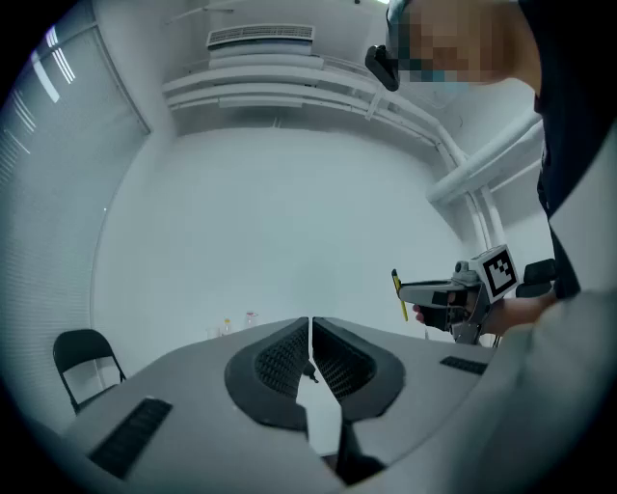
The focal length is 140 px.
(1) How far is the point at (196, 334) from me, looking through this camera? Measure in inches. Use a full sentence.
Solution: From the look of it, the point at (196, 334) is 25.6 inches from the camera.
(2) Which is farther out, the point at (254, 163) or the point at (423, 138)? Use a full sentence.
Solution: Of the point at (254, 163) and the point at (423, 138), the camera is farther from the point at (423, 138).
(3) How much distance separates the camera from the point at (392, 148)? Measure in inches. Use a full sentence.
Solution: The point at (392, 148) is at a depth of 57.9 inches.
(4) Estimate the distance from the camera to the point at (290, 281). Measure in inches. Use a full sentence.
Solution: In camera coordinates, the point at (290, 281) has a depth of 33.8 inches.
